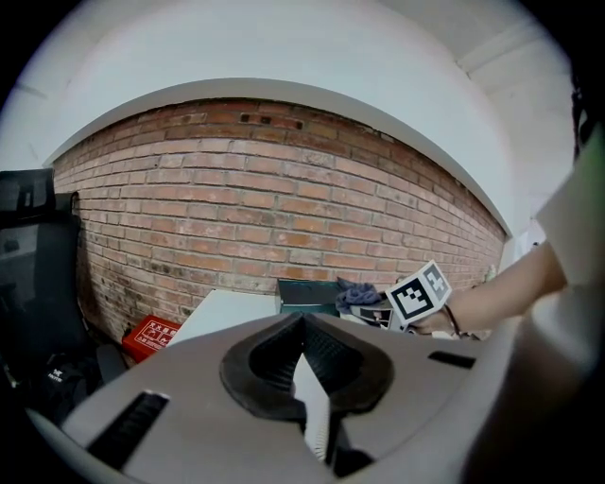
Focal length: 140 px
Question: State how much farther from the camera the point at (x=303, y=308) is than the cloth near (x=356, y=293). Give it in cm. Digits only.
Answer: 6.9

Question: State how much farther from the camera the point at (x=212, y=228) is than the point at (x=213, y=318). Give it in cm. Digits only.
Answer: 11.2

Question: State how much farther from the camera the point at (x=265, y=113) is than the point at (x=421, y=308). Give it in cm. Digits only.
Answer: 23.7

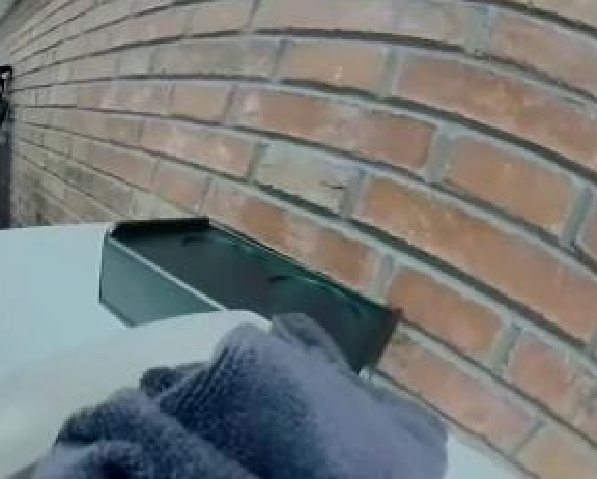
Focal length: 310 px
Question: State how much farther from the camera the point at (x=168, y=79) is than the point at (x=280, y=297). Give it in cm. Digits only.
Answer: 19.2

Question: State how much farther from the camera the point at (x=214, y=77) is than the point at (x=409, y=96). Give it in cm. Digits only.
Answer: 11.0

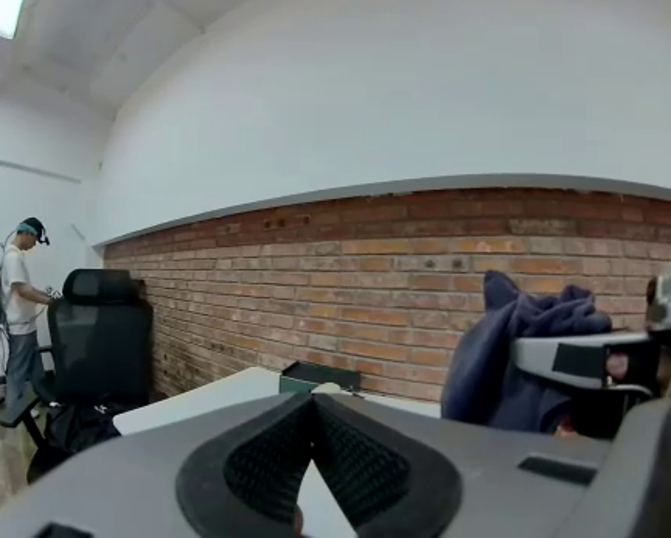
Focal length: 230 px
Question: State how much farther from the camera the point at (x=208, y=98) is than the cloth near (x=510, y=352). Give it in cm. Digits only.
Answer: 88.1

